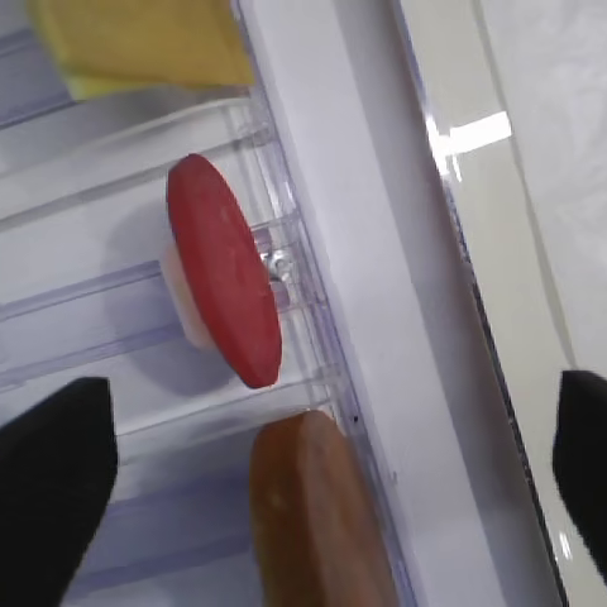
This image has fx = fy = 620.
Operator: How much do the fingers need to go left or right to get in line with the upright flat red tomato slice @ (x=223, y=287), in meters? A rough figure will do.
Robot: Just about 0.03 m to the left.
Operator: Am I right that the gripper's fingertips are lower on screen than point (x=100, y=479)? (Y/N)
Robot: N.
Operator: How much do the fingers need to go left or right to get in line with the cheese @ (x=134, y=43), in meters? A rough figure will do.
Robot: Just about 0.06 m to the left.
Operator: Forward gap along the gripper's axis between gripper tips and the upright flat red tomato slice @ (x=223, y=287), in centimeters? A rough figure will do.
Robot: 7 cm in the pointing direction.
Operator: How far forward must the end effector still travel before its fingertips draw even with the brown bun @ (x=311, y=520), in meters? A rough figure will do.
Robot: Around 0.04 m to go.
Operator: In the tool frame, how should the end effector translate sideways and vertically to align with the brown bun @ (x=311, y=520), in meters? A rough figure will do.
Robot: It's 0.01 m to the left and 0.06 m down.
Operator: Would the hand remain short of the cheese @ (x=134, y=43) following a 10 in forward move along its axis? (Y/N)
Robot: N
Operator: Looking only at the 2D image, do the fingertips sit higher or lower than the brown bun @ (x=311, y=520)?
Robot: In the 2D image, the fingertips appear higher than the brown bun @ (x=311, y=520).
